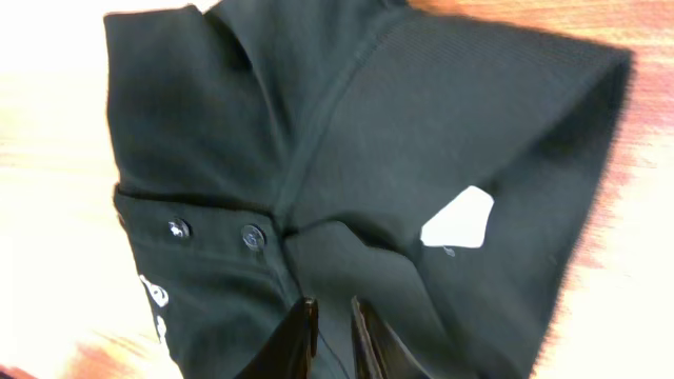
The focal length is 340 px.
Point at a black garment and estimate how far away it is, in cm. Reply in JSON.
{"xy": [312, 116], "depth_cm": 15.8}
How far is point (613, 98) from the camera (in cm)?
13.0
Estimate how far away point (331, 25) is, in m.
0.147
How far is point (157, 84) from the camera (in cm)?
18.8
